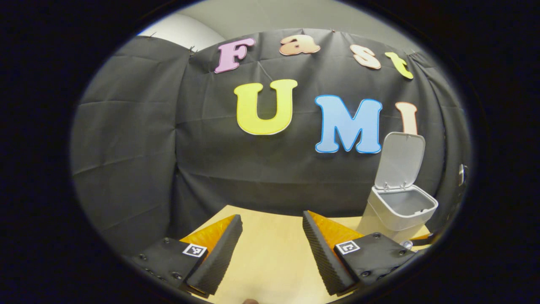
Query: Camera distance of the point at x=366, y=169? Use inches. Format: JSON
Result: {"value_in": 24.5}
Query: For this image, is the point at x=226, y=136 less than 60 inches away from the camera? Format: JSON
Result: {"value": true}
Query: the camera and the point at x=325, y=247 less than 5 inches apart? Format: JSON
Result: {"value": true}
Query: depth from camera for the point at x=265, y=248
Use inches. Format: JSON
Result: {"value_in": 16.8}
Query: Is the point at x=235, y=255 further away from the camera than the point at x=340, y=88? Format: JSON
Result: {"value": false}
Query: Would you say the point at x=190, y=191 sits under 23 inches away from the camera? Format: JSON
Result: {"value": false}
